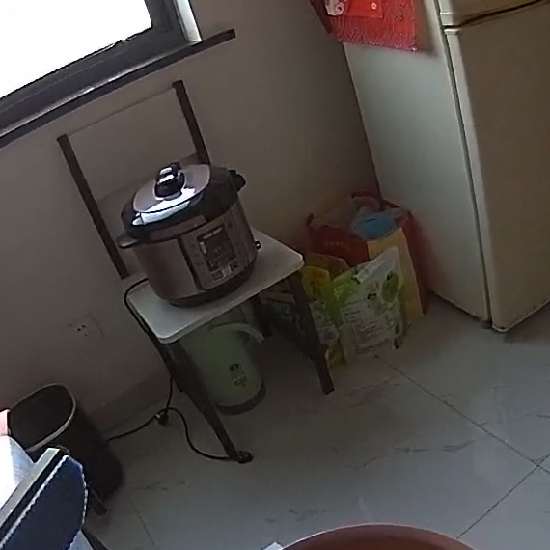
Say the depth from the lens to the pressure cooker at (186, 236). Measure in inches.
Depth: 48.7 in.

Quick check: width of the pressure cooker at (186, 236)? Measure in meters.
It's about 0.277 m across.

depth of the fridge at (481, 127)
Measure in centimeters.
Its depth is about 128.4 cm.

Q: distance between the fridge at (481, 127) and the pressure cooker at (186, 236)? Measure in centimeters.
Just about 69.6 cm.

